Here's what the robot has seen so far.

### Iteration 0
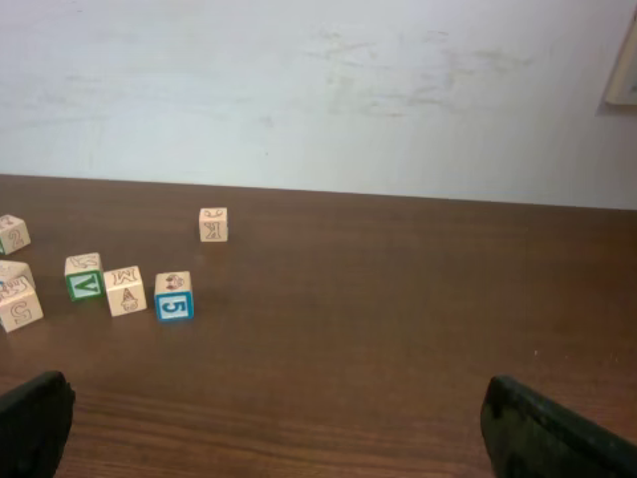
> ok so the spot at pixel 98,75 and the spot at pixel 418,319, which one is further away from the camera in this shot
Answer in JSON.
{"value": "spot at pixel 98,75"}
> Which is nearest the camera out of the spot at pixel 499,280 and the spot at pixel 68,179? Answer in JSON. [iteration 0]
{"value": "spot at pixel 499,280"}
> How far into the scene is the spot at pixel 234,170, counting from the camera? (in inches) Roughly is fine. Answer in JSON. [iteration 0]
{"value_in": 24}

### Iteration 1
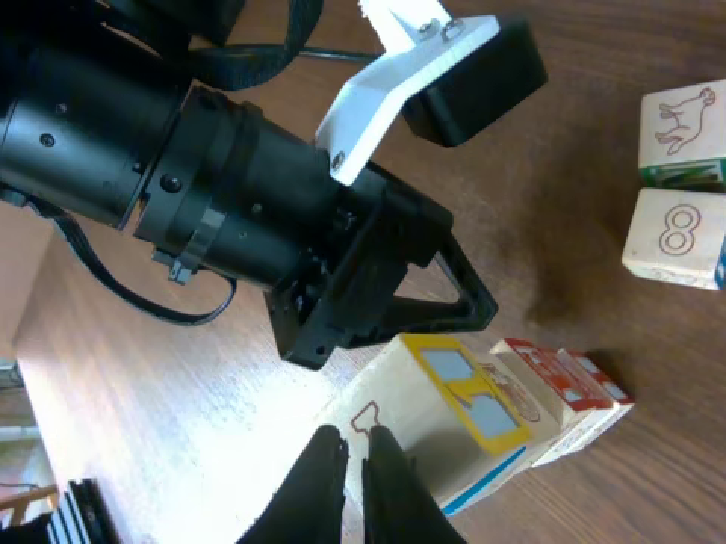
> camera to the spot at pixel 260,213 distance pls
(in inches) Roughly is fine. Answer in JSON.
{"value_in": 6}
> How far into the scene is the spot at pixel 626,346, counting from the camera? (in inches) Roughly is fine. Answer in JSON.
{"value_in": 8}
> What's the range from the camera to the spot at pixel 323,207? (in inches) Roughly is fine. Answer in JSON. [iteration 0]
{"value_in": 23}
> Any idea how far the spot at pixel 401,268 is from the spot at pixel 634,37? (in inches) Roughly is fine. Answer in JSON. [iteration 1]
{"value_in": 7}
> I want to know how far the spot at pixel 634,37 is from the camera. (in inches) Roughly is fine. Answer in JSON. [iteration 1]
{"value_in": 9}
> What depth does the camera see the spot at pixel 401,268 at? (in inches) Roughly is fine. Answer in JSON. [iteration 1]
{"value_in": 6}
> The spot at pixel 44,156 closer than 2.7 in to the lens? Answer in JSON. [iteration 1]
{"value": false}
